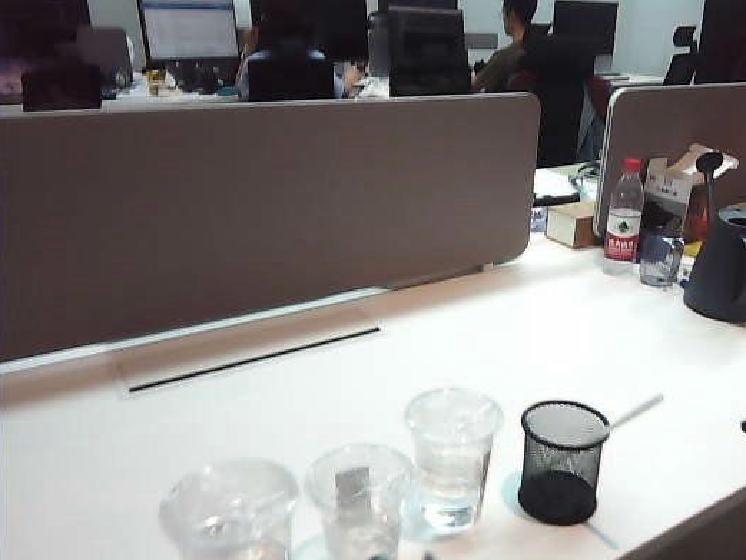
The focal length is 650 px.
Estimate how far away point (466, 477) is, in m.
0.621
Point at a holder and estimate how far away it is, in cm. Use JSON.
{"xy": [563, 459], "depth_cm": 64.4}
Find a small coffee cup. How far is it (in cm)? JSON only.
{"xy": [358, 506], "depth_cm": 53.4}
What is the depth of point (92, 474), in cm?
71.7
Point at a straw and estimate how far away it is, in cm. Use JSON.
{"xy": [636, 410], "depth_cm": 79.4}
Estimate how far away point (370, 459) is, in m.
0.580
